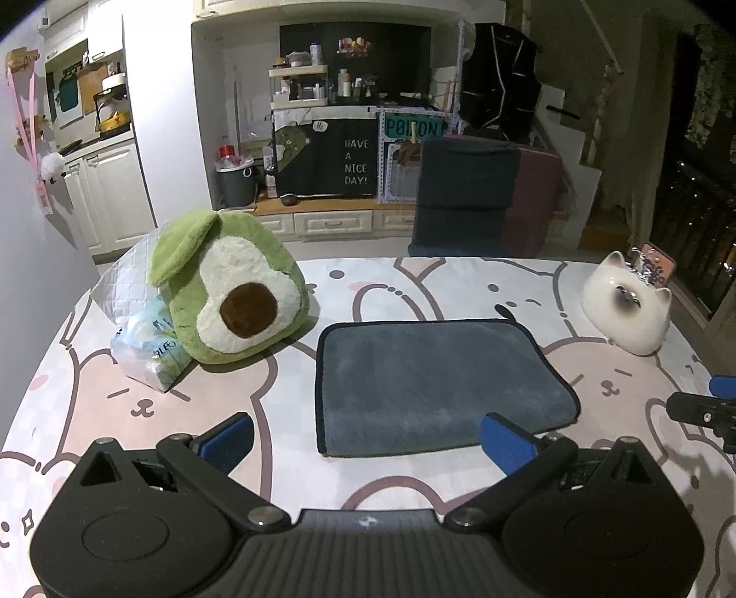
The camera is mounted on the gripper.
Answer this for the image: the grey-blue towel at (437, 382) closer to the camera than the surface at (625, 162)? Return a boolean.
true
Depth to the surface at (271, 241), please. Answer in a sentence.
The surface at (271, 241) sits about 0.412 m away.
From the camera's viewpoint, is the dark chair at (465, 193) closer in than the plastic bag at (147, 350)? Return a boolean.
false
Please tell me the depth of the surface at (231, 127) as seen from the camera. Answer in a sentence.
That's 1.892 m.
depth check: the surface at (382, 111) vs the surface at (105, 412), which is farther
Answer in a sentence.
That's the surface at (382, 111).
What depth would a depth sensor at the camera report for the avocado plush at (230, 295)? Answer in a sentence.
It's 0.374 m away.
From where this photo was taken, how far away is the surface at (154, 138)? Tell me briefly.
Looks like 1.503 m.
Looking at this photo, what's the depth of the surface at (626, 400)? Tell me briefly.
Around 0.381 m.
